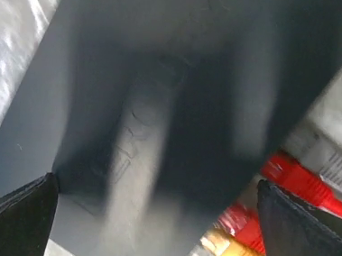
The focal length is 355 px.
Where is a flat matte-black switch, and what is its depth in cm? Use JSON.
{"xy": [189, 60], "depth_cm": 12.9}
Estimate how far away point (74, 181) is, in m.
0.150
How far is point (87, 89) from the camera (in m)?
0.138
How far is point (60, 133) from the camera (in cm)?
14.5
